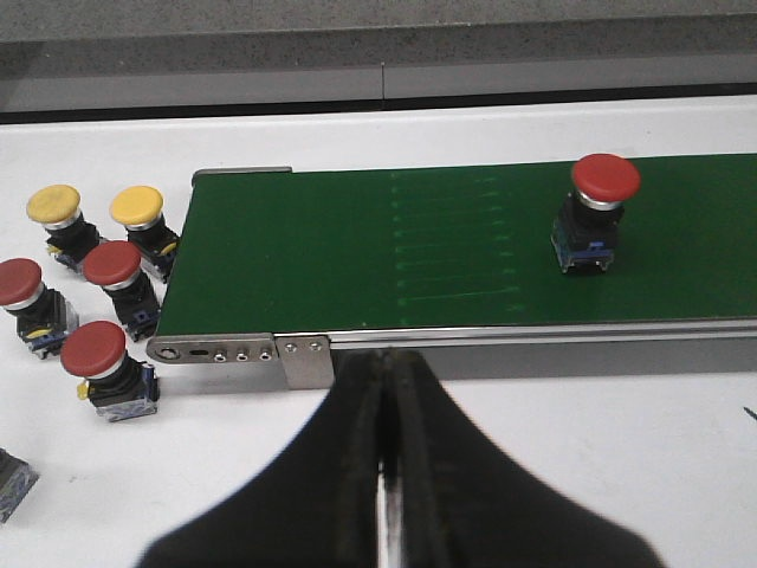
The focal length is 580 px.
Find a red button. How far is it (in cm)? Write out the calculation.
Pixel: (603, 176)
Opposite edges: (573, 178), (640, 178)
Size in the image = 640 - 573 = 67 px
Physical size ~ 3.8 cm
Depth = focal length * physical size / size in the image = 580 * 3.8 / 67 = 32.9 cm
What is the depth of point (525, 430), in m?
0.392
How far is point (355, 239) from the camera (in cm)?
41.3
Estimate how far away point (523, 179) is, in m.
0.446
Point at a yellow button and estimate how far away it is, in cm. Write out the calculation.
Pixel: (53, 204)
Opposite edges: (27, 204), (78, 204)
Size in the image = 78 - 27 = 51 px
Physical size ~ 3.6 cm
Depth = focal length * physical size / size in the image = 580 * 3.6 / 51 = 40.9 cm
